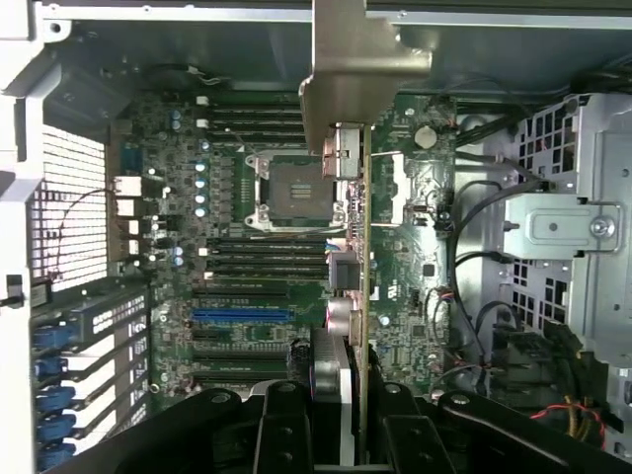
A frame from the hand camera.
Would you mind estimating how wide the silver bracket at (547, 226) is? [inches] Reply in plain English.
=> The real width of the silver bracket at (547, 226) is roughly 1.9 inches.
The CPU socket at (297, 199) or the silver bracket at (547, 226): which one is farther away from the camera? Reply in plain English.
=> As for the CPU socket at (297, 199) and the silver bracket at (547, 226), the farther away is the CPU socket.
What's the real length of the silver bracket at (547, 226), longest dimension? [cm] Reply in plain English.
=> The longest measurement of the silver bracket at (547, 226) is around 8.6 centimetres.
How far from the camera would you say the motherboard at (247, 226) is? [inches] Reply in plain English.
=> The depth of the motherboard at (247, 226) is 14.3 inches.
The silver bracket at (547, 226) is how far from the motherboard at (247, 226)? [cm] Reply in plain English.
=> Straight-line distance, the motherboard at (247, 226) to the silver bracket at (547, 226): 24.7 centimetres.
